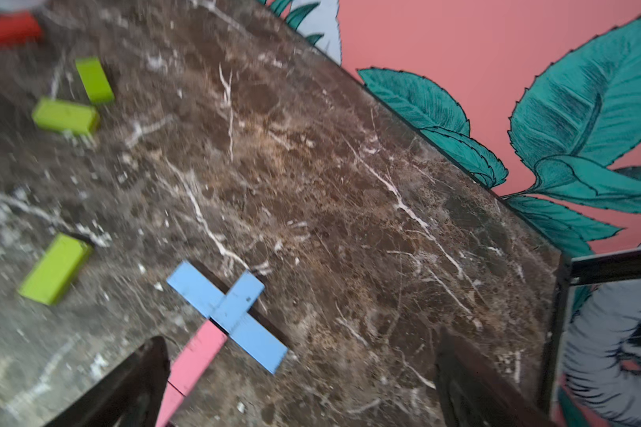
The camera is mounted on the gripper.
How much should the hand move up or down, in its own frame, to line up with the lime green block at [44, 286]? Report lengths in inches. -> 4.0 in down.
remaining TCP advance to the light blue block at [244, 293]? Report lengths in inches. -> About 6.4 in.
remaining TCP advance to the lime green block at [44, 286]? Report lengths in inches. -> About 5.2 in.
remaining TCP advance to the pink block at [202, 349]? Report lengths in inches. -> About 4.6 in.
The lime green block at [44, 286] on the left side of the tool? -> Yep.
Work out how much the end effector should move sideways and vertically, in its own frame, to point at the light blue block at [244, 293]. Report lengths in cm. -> 6.5 cm to the left, 14.0 cm down.
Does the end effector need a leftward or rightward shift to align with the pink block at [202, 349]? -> Left.
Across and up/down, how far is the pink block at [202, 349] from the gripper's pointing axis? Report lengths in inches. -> 4.0 in to the left, 6.5 in down.
